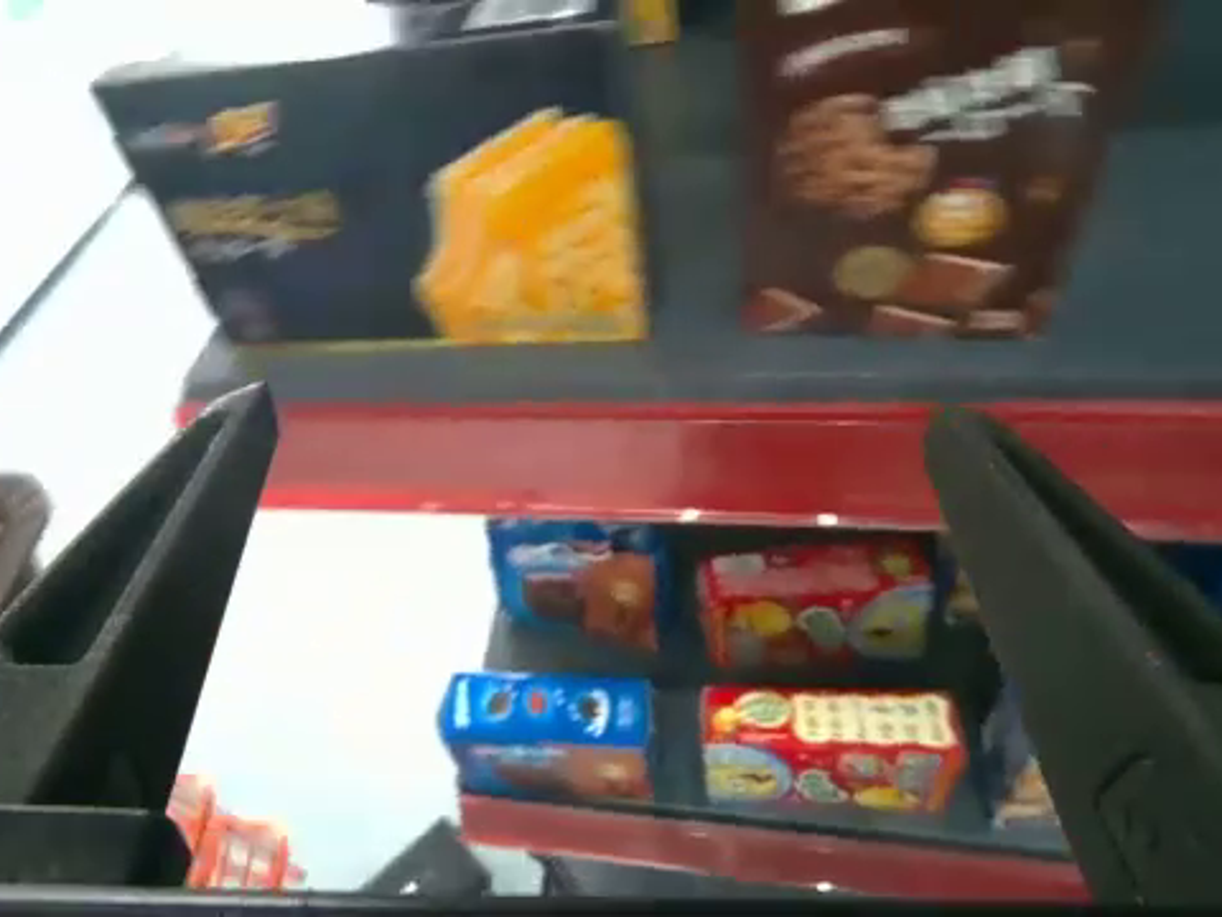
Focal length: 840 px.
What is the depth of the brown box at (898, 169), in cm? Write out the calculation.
True size: about 8.7 cm
Edges: (747, 169), (1095, 169)
Apparent size = 1095 - 747 = 348 px
Depth = focal length * true size / apparent size = 840 * 8.7 / 348 = 21.0 cm
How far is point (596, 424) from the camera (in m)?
0.273
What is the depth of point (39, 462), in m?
1.780
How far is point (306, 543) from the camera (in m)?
1.503
